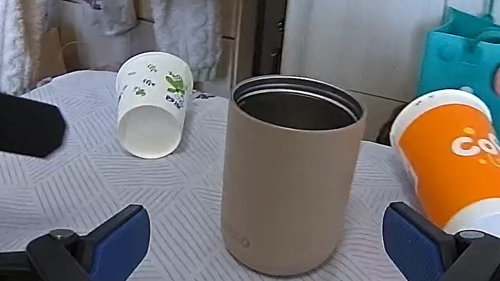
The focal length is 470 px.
Which way would a fan aimed from the tan cup at column 312, row 154 at the orange paper cup at column 445, row 140 push the air, right or left as seen by the camera?
right

Which of the tan cup at column 312, row 154 or the orange paper cup at column 445, row 140 would come nearer the other if slid leftward in the camera's view?
the orange paper cup

